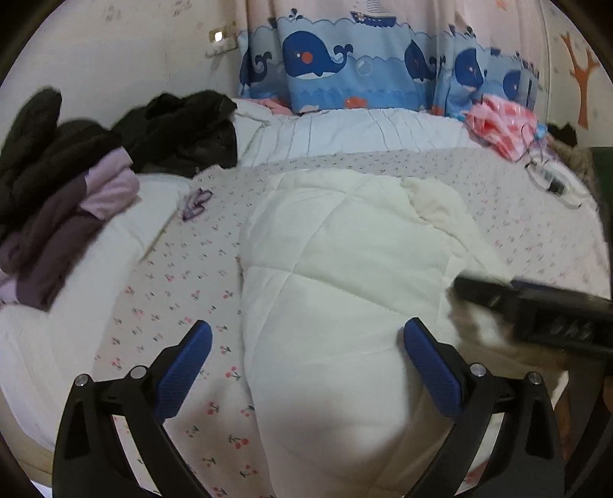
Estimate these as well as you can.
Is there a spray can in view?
no
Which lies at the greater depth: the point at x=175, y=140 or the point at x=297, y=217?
the point at x=175, y=140
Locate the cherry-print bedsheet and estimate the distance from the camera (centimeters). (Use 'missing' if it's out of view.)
x=179, y=290, 30.4 centimetres
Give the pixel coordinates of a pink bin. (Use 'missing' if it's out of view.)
missing
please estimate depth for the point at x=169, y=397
6.4 centimetres
